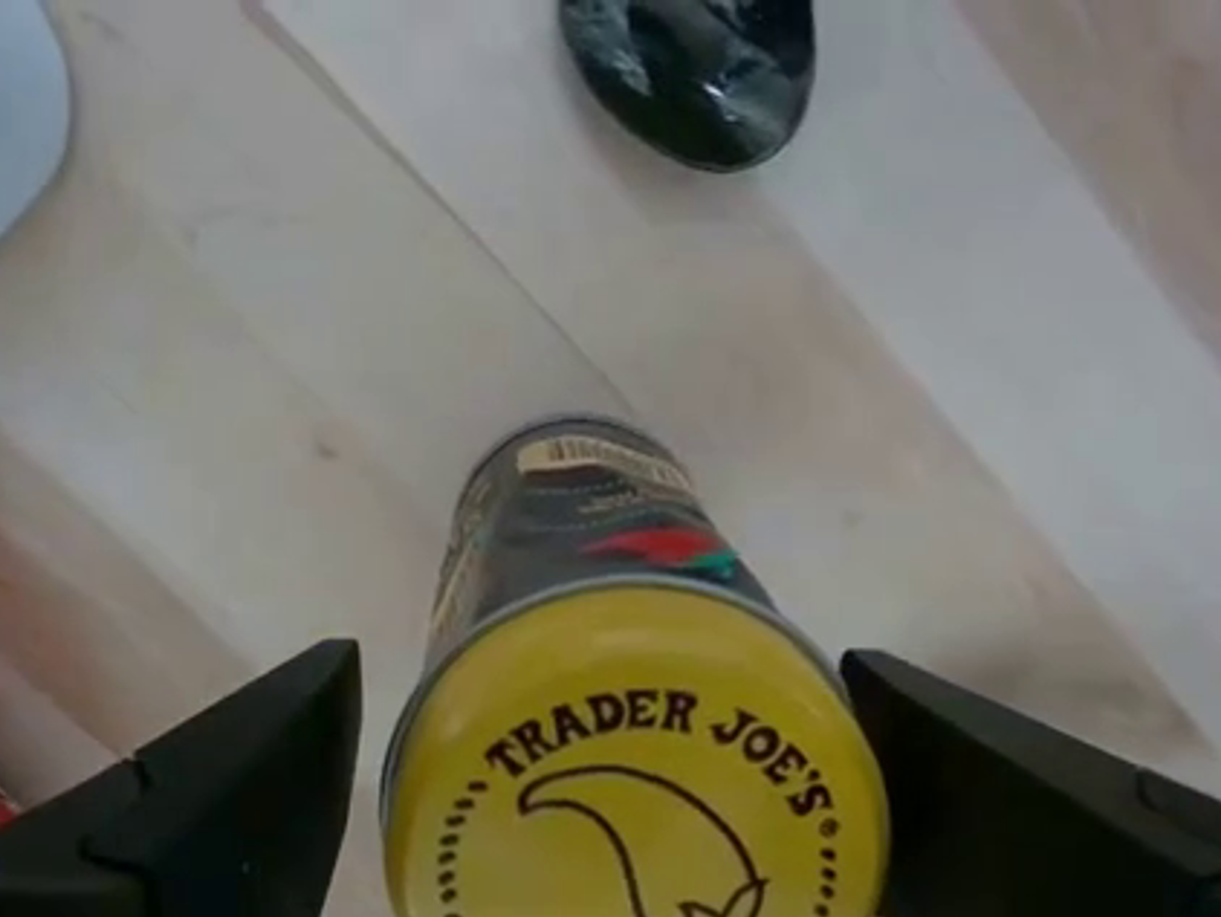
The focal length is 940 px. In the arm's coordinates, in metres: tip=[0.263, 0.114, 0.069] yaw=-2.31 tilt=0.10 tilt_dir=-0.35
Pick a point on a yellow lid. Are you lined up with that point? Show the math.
Yellow lid: pixel (635, 782)
Spot straight below the gripper: (605, 681)
Gap right in the picture ≈ 0.002 m
Gap up in the picture ≈ 0.003 m
Picture right, in the arm's axes = (cos(yaw), sin(yaw)) = (cos(-2.31), sin(-2.31)) = (-0.674, -0.739)
Picture up, in the arm's axes = (-sin(yaw), cos(yaw)) = (0.739, -0.674)
Move = gap right × picture right + gap up × picture up = 0.002 × (-0.674, -0.739) + 0.003 × (0.739, -0.674) = (0.001, -0.004) m
Target = tip + move = (0.263, 0.114) + (0.001, -0.004) = (0.264, 0.110) m
Distance to move = √(0.001² + (-0.004)²) = 0.004 m
Lined up (within 0.02 m)? 0.004 < 0.02, so yes
